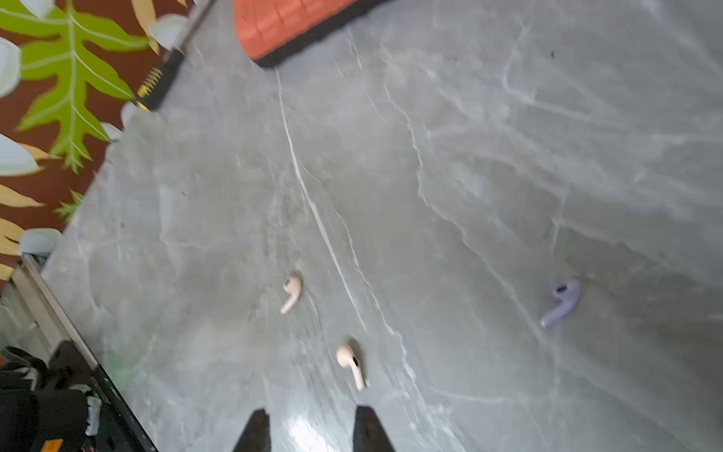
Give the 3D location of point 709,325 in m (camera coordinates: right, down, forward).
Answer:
(0.189, 0.052, 0.231)

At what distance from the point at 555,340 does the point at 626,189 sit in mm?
103

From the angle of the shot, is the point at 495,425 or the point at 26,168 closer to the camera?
the point at 495,425

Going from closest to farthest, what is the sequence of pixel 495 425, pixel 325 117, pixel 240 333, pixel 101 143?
pixel 495 425 → pixel 240 333 → pixel 325 117 → pixel 101 143

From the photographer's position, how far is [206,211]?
1.240 feet

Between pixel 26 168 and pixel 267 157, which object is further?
pixel 26 168

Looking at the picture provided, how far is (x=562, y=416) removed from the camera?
0.772ft

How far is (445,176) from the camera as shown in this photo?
0.30 metres

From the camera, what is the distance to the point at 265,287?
0.33m

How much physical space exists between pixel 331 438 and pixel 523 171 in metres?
0.24

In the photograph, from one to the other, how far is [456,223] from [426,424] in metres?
0.14

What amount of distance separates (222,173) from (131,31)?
328 mm

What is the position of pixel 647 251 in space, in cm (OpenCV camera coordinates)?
(17.2, 1.5, 25.0)

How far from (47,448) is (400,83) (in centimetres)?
45.9

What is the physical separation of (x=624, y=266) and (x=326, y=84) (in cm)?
28.8

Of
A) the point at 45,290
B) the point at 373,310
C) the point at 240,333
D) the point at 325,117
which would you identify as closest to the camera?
the point at 373,310

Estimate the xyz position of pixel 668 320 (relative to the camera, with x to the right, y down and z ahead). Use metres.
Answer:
(0.174, 0.051, 0.236)

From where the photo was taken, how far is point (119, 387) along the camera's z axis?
34.4 centimetres

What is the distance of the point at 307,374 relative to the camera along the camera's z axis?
0.29m

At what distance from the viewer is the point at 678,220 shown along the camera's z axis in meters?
0.25

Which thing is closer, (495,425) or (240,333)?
(495,425)

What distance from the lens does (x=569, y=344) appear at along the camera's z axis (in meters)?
0.25

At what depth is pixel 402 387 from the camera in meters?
0.27
